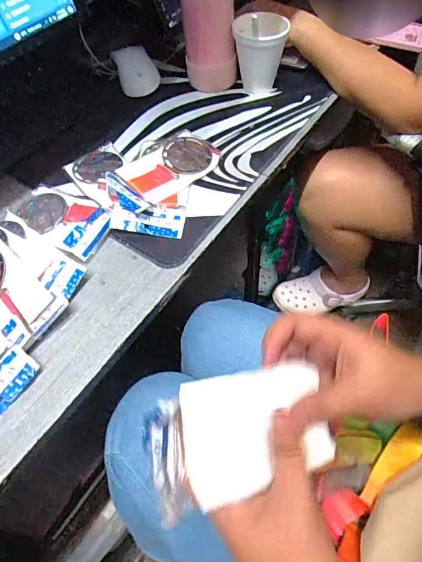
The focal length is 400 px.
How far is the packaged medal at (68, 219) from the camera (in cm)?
45.5
